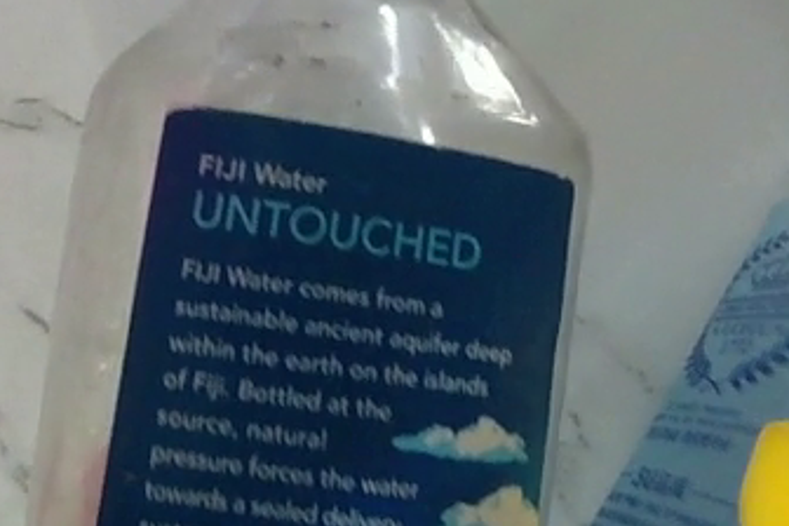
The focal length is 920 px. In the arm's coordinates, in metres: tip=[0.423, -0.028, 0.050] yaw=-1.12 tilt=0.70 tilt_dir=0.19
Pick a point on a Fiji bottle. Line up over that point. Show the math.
Fiji bottle: pixel (320, 231)
Going straight down, the gripper lands at: (301, 465)
Error right in the image ≈ -0.002 m
Error up in the image ≈ 0.024 m
Image right, in the arm's axes = (cos(yaw), sin(yaw)) = (cos(-1.12), sin(-1.12)) = (0.436, -0.900)
Image up, in the arm's axes = (-sin(yaw), cos(yaw)) = (0.900, 0.436)
Move = error right × image right + error up × image up = -0.002 × (0.436, -0.900) + 0.024 × (0.900, 0.436) = (0.021, 0.012) m
New position = tip + move = (0.423, -0.028) + (0.021, 0.012) = (0.444, -0.016) m
Distance to move = √(0.021² + 0.012²) = 0.024 m
Lined up before moving (within 0.02 m)? 0.024 ≥ 0.02, so no
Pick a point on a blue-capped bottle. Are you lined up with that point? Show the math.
Blue-capped bottle: pixel (320, 325)
Going straight down, the gripper lands at: (301, 465)
Error right in the image ≈ -0.002 m
Error up in the image ≈ 0.015 m
Image right, in the arm's axes = (cos(yaw), sin(yaw)) = (cos(-1.12), sin(-1.12)) = (0.436, -0.900)
Image up, in the arm's axes = (-sin(yaw), cos(yaw)) = (0.900, 0.436)
Move = error right × image right + error up × image up = -0.002 × (0.436, -0.900) + 0.015 × (0.900, 0.436) = (0.013, 0.008) m
New position = tip + move = (0.423, -0.028) + (0.013, 0.008) = (0.436, -0.020) m
Distance to move = √(0.013² + 0.008²) = 0.015 m
Lined up (within 0.02 m)? 0.015 < 0.02, so yes
